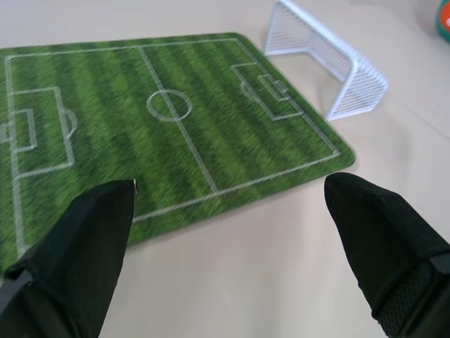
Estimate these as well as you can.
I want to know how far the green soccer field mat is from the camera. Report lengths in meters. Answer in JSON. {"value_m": 0.213}
